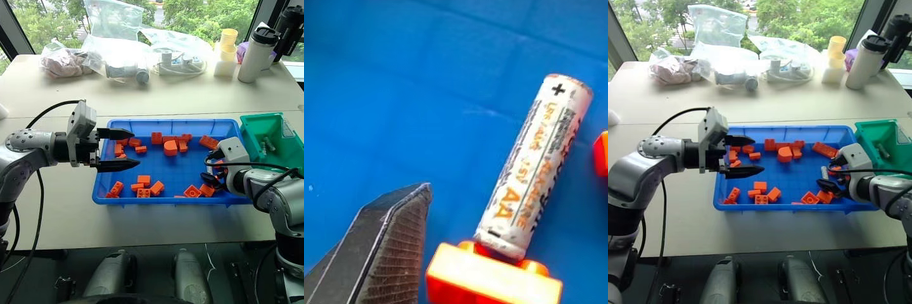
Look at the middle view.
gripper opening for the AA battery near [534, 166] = 0.5 inches
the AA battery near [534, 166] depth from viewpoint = 4.0 inches
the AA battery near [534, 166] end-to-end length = 2.0 inches
